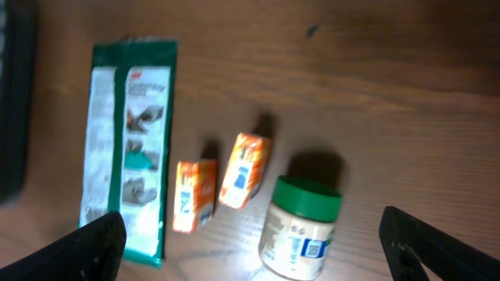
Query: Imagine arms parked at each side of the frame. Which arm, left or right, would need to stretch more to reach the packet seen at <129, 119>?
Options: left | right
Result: right
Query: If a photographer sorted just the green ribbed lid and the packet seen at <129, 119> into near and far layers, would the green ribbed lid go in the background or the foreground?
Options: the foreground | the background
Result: the foreground
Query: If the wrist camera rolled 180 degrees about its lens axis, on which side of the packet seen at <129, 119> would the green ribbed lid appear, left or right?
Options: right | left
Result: left
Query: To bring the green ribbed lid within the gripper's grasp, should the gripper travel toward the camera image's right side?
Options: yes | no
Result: yes
